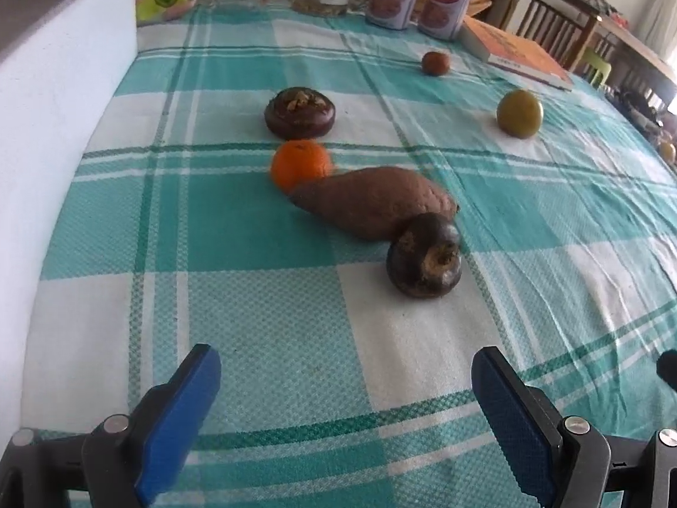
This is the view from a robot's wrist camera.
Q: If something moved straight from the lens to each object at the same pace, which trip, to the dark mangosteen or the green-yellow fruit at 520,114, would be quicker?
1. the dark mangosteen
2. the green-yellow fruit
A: 1
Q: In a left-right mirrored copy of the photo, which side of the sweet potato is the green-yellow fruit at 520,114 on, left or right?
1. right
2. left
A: 2
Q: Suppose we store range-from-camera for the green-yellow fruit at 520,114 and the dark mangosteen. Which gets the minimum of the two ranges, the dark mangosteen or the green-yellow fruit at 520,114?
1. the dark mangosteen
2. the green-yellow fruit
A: 1
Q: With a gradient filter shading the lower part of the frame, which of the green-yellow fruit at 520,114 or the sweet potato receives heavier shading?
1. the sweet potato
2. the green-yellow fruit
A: 1
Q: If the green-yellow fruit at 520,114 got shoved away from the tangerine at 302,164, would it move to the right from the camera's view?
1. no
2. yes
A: 2
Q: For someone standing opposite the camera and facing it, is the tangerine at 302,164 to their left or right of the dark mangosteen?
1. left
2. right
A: 2
